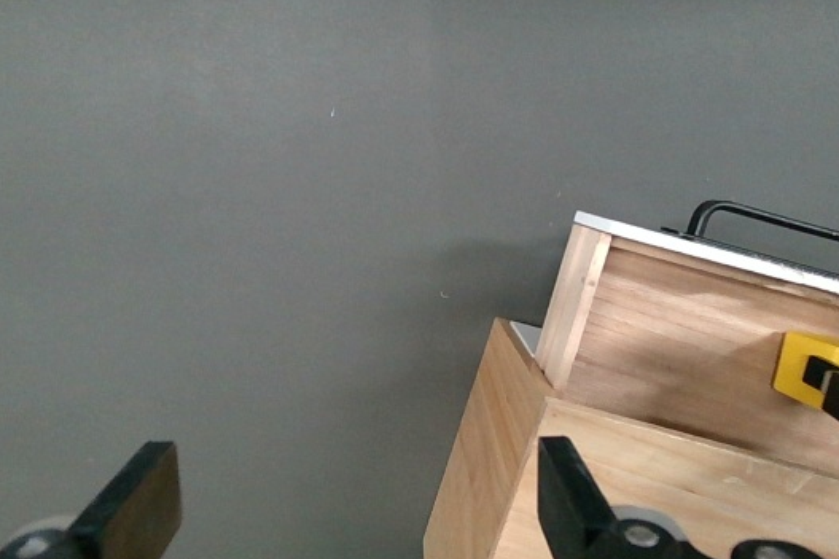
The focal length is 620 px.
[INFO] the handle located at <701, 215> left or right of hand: right
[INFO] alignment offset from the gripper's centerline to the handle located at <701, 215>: 22.8cm right, then 5.9cm up
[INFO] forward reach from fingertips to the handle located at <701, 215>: 28.8cm
